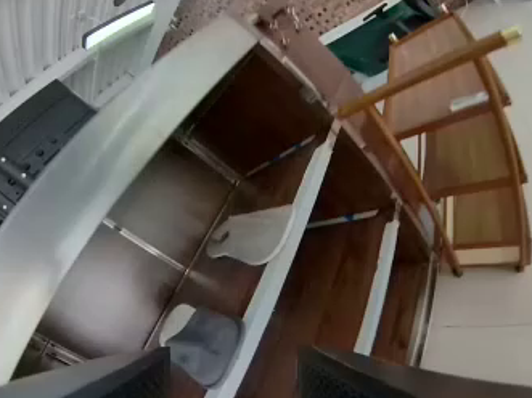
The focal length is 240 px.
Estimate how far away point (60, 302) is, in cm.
53.8
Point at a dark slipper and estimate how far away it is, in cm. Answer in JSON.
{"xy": [204, 344], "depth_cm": 31.2}
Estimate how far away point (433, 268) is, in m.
0.67
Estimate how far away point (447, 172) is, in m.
0.52
